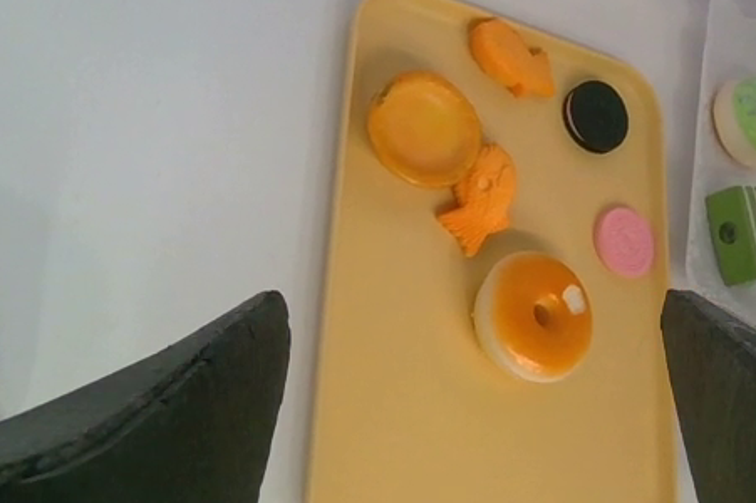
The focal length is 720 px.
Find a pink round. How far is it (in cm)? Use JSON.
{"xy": [624, 240], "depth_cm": 45.3}
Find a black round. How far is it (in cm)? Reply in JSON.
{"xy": [595, 114], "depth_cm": 45.9}
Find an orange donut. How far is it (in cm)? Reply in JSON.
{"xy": [533, 314], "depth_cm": 37.6}
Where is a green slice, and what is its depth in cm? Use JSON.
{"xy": [743, 233], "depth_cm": 48.4}
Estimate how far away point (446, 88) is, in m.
0.386
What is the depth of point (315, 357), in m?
0.339
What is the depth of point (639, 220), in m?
0.463
